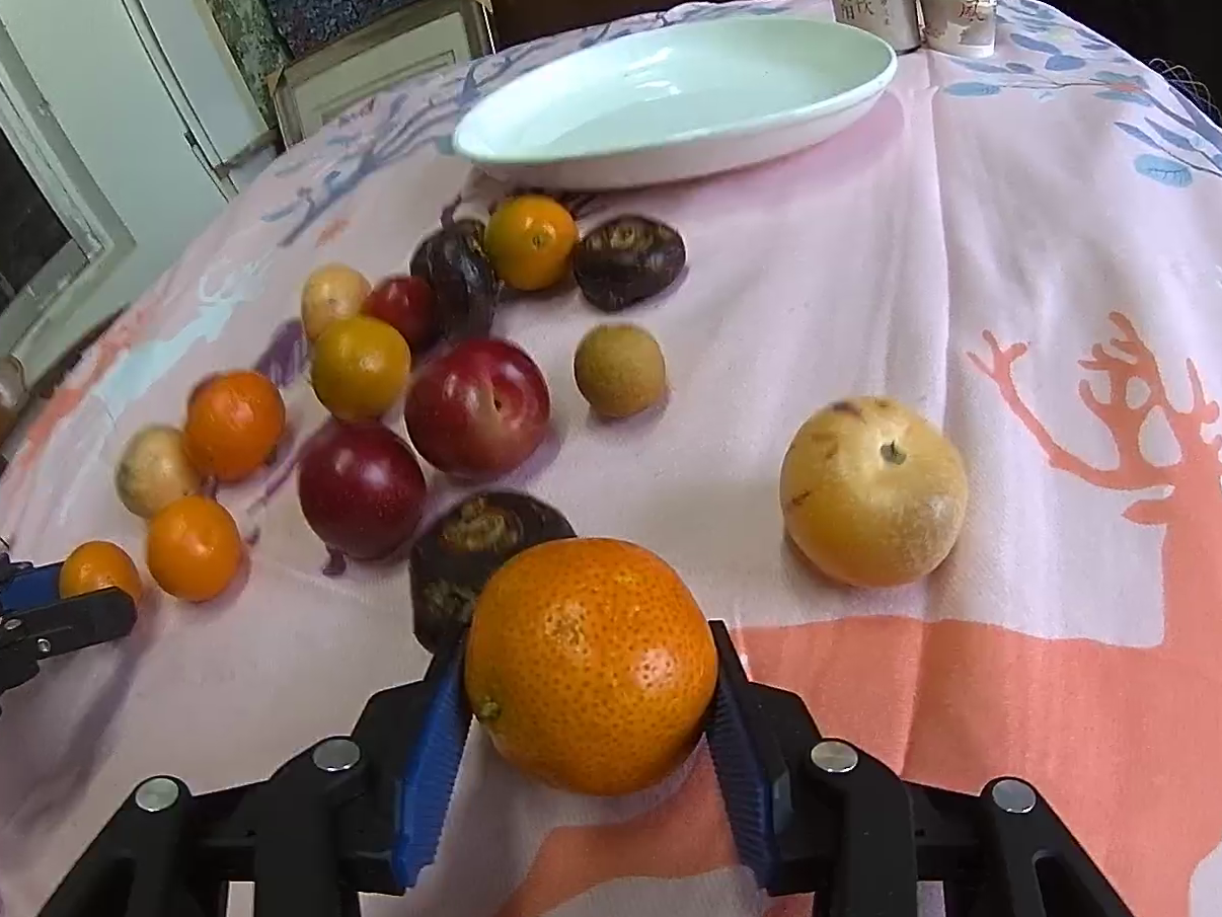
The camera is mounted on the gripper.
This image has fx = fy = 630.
[request] Teleop here, how wide is the big orange seen at 587,641 so I can set the jaws in centimetres? No need to be exact. Reply in plain English.
[reply] Best guess: 4 cm.
[request] Report the depth value at the paper cup seen at 959,24. I need it in centimetres. No need to be exact. Reply in plain English.
[reply] Its depth is about 29 cm.
[request] What depth would a depth sensor at the camera report for the white plate seen at 728,93 in centimetres? No need to be exact. Reply in plain English.
[reply] Looks like 32 cm.
